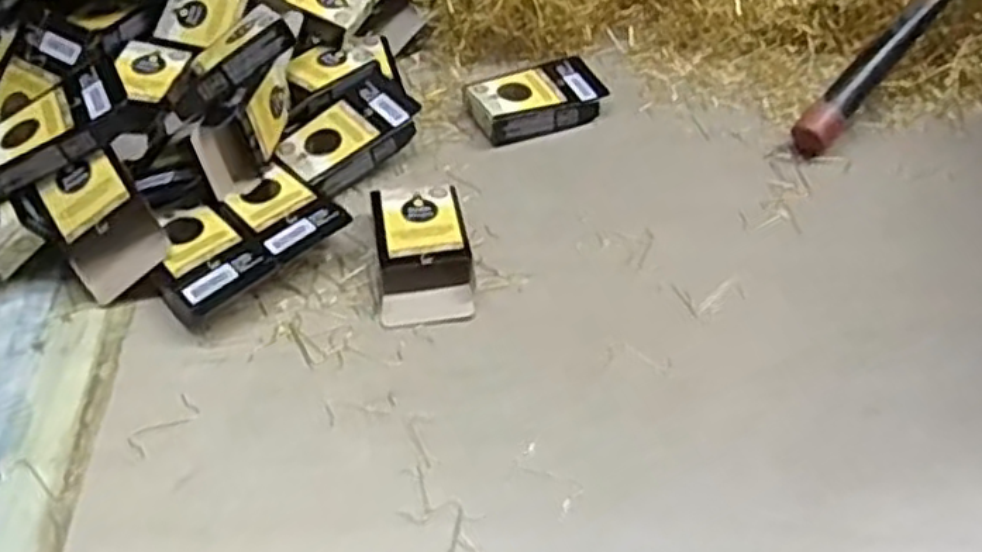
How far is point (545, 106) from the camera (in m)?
0.669
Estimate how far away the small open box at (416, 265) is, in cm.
55.4
